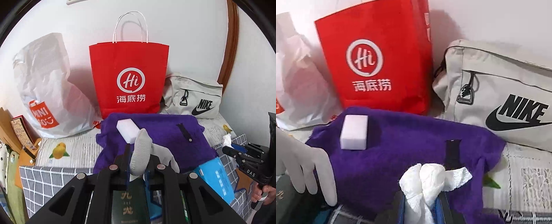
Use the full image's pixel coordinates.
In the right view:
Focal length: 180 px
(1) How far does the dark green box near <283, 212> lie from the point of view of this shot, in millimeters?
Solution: 176
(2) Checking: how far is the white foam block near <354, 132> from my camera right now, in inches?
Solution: 13.4
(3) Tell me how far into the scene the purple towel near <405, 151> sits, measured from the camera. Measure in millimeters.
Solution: 329
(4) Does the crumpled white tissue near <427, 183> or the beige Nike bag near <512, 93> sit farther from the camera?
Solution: beige Nike bag
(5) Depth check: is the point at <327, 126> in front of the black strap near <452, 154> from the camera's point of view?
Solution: No.
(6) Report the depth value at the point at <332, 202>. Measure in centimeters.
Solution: 18.8
